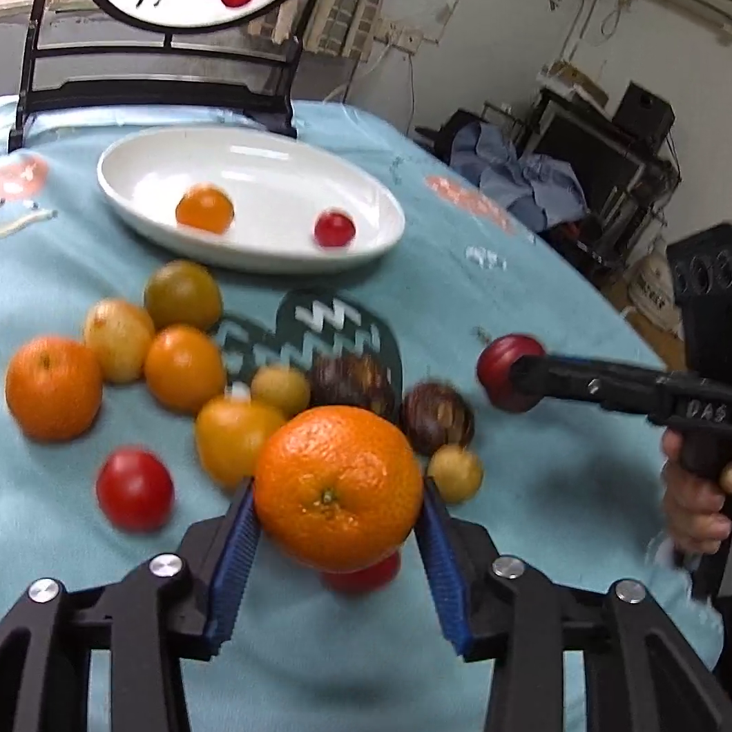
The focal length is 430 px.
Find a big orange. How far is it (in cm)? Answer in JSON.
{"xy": [337, 476], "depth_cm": 9.6}
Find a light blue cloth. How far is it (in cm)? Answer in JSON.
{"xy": [337, 717], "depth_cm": 11.4}
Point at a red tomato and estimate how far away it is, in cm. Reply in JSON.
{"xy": [134, 483], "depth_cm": 13.1}
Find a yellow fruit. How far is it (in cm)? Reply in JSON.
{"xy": [119, 330], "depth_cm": 16.7}
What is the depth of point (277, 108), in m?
0.489
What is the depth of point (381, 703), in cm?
12.1
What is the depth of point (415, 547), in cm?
17.4
